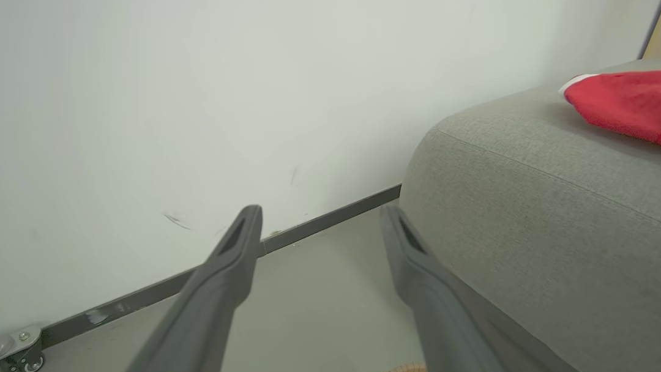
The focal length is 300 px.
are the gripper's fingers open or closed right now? the gripper is open.
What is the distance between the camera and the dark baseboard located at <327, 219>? Roughly 819 mm
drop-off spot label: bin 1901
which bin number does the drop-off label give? the label says bin 1901.
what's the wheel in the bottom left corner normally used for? letting something roll along the floor
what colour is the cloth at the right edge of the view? it's mostly red, with a bit of white.
